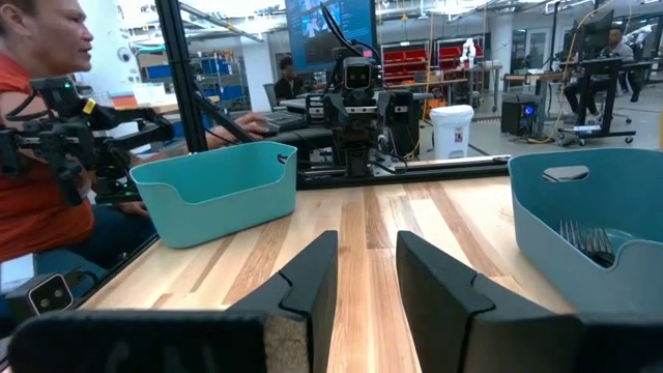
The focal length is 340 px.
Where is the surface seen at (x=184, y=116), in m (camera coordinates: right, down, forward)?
(-0.326, -0.155, 0.722)

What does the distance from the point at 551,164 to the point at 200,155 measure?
2.045 feet

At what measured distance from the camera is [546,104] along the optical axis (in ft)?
13.02

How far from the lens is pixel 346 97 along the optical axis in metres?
0.56

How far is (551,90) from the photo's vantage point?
3964mm

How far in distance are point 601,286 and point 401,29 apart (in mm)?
4818

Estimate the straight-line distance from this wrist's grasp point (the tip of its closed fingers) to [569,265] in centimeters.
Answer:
31.9

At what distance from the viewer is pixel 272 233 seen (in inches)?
21.30

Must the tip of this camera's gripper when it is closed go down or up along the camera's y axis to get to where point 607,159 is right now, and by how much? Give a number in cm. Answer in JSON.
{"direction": "up", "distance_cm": 5.8}

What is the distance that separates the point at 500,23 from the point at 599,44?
1.37 metres

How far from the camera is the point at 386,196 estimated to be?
65.2 cm

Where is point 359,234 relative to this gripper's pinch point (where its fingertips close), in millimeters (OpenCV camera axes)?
(25, 50, 392)

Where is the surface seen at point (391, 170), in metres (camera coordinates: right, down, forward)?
(0.126, -0.041, 0.770)

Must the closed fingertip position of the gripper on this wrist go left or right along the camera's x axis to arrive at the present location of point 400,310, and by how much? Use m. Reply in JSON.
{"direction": "right", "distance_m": 0.054}

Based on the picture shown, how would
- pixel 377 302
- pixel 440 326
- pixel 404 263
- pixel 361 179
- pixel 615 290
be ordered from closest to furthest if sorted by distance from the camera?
pixel 440 326
pixel 404 263
pixel 615 290
pixel 377 302
pixel 361 179

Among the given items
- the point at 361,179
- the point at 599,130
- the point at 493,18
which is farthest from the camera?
the point at 493,18

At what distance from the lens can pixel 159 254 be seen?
0.51 metres

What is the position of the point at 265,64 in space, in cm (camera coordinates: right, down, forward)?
(-94.6, -166.3, 450.8)

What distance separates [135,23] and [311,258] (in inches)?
186.09

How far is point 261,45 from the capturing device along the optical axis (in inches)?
174.83

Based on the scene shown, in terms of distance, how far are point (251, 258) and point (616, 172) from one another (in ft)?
1.65

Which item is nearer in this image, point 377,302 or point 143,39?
point 377,302

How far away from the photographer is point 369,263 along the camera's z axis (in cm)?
42.2

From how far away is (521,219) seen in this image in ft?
1.35

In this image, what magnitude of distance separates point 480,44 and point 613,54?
1.55 meters

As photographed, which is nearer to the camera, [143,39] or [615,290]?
[615,290]

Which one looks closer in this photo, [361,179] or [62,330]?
[62,330]
